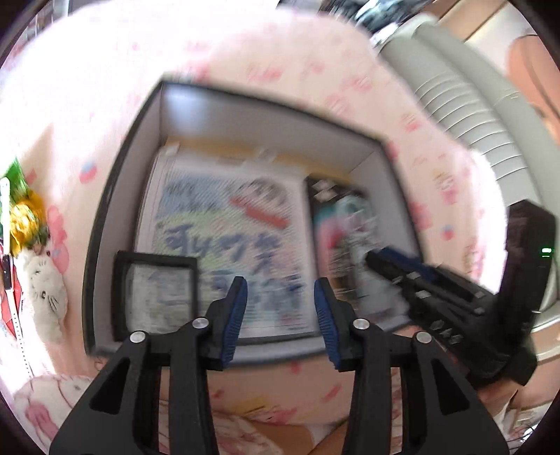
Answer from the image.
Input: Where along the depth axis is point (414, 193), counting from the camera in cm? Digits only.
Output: 38.7
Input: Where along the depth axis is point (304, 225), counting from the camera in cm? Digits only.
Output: 25.4
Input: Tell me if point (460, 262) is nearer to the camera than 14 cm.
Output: No
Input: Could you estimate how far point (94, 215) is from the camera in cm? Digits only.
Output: 17.5
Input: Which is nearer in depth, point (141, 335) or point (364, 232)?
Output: point (141, 335)
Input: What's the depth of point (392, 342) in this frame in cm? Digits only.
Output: 6.8
